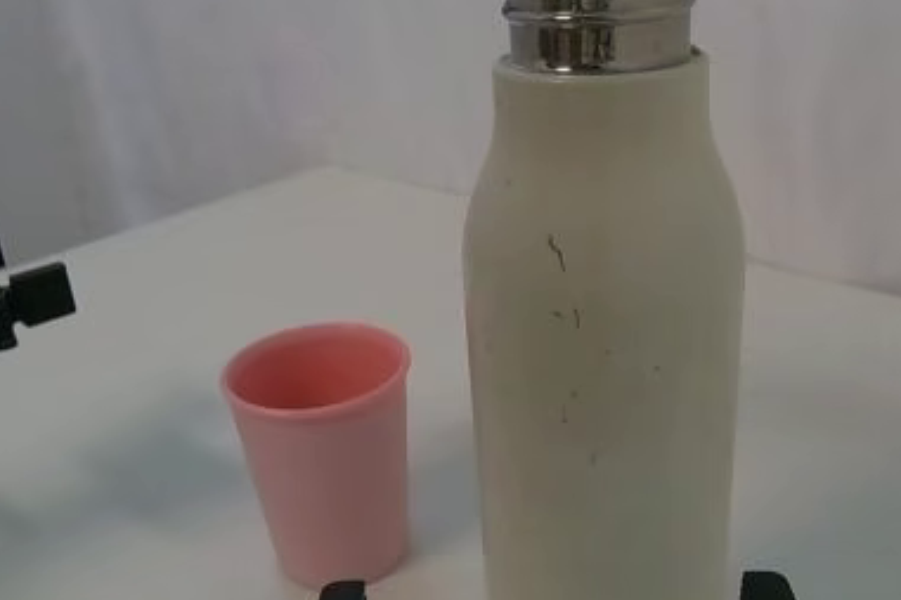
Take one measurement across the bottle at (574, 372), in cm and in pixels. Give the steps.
Real size ≈ 6.2 cm
Edge pixels: (471, 372), (736, 372)
Size in pixels = 736 − 471 = 265 px
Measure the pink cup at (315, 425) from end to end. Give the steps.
Real size ≈ 10.0 cm
Edge pixels: (315, 324), (315, 587)
Size in pixels = 587 − 324 = 263 px
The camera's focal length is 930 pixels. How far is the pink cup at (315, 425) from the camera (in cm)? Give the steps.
Distance from the camera = focal length × real size ÷ size in pixels = 930 × 10.0 ÷ 263 = 35.4 cm
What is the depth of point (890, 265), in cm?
55.7
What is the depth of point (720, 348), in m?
0.209
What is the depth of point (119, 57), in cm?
99.0
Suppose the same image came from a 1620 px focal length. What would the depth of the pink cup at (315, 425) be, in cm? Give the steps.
Distance from the camera = focal length × real size ÷ size in pixels = 1620 × 10.0 ÷ 263 = 61.6 cm
